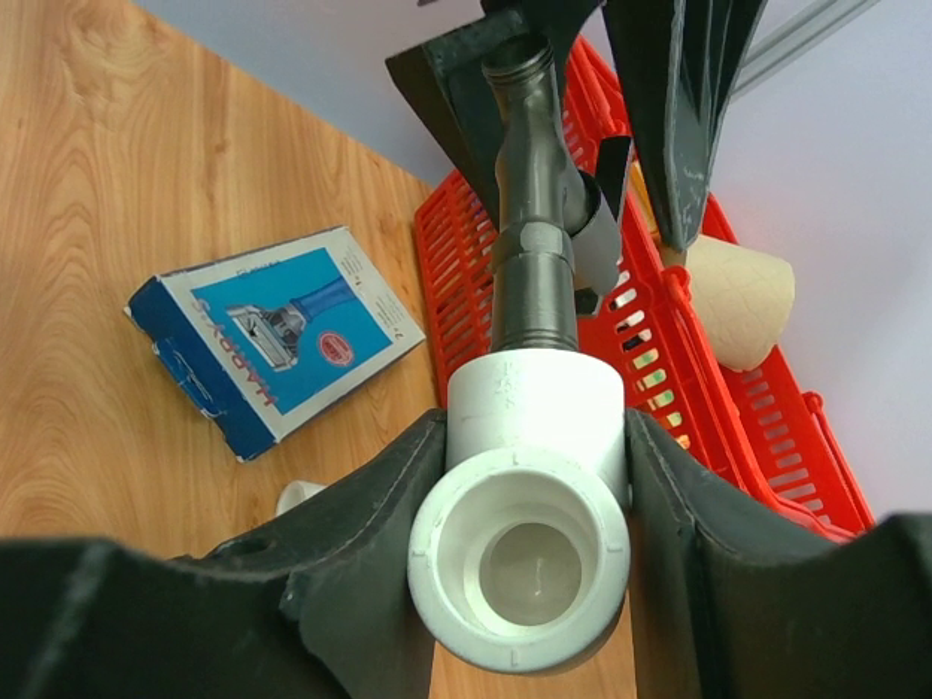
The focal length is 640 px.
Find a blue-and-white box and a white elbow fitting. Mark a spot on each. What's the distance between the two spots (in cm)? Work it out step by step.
Blue-and-white box: at (278, 324), depth ≈ 41.1 cm
White elbow fitting: at (519, 547), depth ≈ 11.3 cm
Offset in the image plane ≈ 17.0 cm
Depth offset = 41.1 - 11.3 = 29.8 cm
Distance = √(offset in the image plane² + depth offset²) = √(17.0² + 29.8²) = 34.3 cm
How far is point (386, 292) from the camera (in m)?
0.52
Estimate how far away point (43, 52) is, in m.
0.40
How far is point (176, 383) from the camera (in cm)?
36.6
